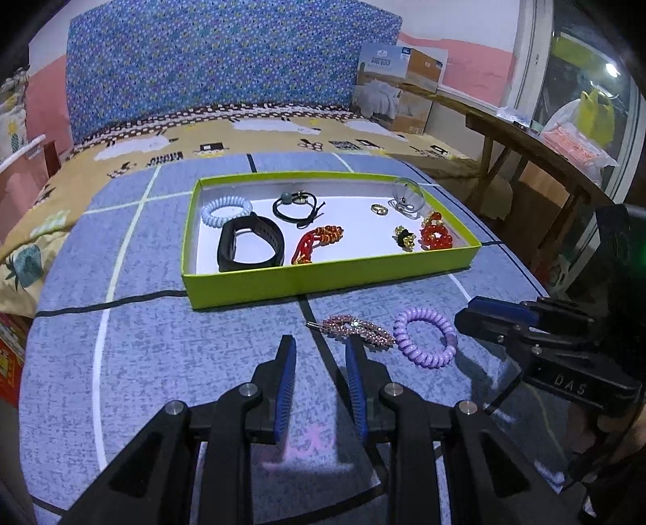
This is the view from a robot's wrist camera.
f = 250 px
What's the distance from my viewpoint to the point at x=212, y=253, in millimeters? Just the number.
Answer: 201
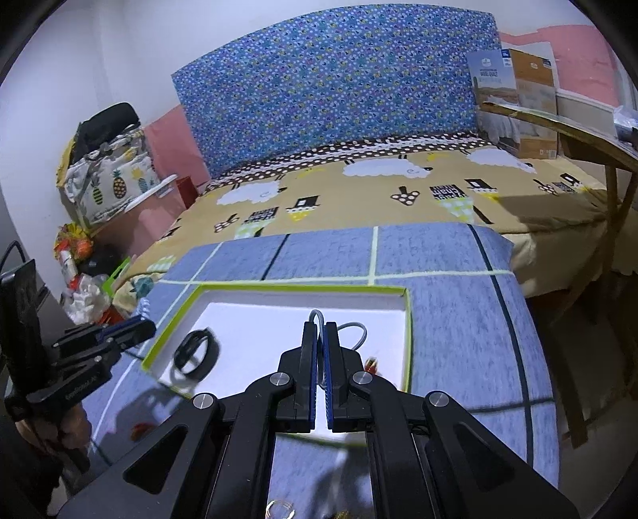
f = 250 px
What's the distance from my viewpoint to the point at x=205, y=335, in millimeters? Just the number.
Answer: 274
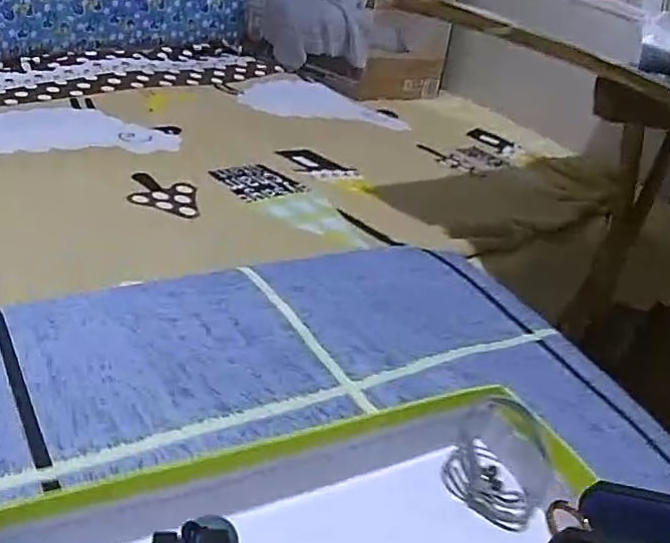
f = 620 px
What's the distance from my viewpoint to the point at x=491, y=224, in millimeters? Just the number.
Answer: 744
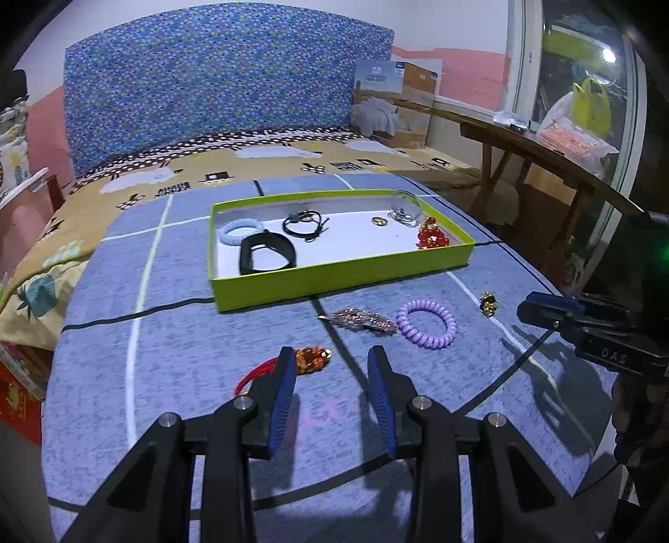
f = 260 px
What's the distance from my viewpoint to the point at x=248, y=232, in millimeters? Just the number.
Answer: 288
